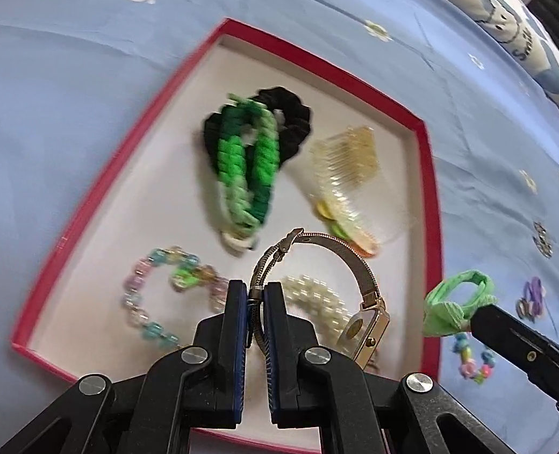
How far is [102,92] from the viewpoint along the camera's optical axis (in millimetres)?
190

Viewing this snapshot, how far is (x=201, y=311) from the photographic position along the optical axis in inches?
6.26

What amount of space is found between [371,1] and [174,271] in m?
0.531

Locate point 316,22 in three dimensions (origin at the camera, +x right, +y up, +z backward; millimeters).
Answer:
(49, 240, -338)

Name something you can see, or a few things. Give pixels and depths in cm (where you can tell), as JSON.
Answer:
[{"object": "clear comb clip", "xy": [343, 171]}, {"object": "colourful bead bracelet", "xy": [470, 364]}, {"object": "green braided bracelet", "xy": [246, 171]}, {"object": "green hair tie", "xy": [456, 296]}, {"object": "black scrunchie", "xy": [295, 117], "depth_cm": 22.5}, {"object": "pastel bead bracelet", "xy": [166, 283]}]

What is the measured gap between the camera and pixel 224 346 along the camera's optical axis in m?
0.084

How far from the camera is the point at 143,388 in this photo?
0.065 metres

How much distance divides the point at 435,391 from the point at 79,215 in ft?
0.486

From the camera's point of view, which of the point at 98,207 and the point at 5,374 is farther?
the point at 98,207

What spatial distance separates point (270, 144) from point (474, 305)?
150 millimetres

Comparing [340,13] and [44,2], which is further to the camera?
[340,13]

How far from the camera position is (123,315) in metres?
0.142

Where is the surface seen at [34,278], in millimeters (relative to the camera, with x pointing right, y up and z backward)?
(-119, -27, -129)

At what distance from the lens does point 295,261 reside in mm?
197

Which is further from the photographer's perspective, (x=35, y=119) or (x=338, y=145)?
(x=338, y=145)

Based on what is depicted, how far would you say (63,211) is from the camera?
15.0 cm

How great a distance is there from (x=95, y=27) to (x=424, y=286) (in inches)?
12.99

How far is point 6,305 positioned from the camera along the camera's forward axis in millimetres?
115
